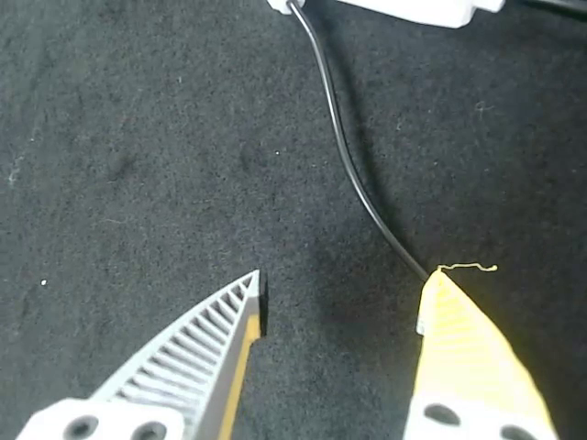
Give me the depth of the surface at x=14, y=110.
196 millimetres
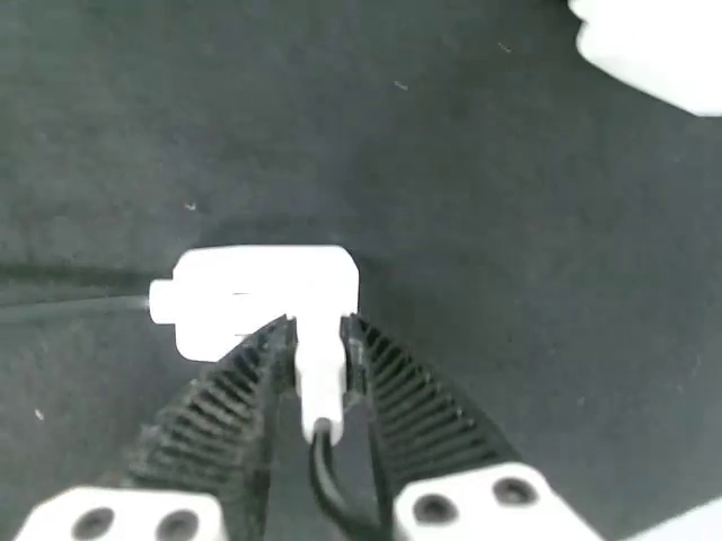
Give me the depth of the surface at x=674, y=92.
167 millimetres
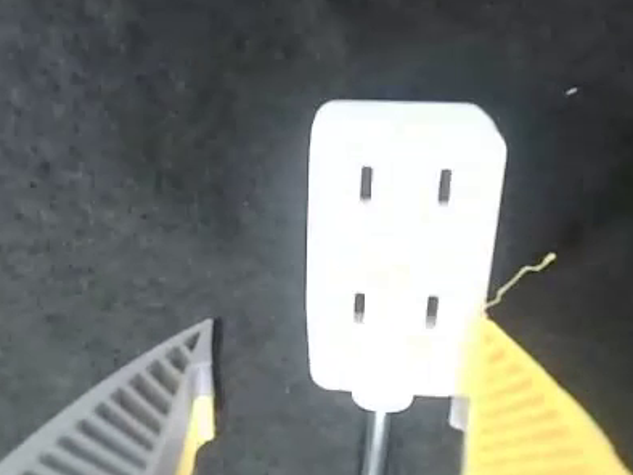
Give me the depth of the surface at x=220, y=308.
150 millimetres
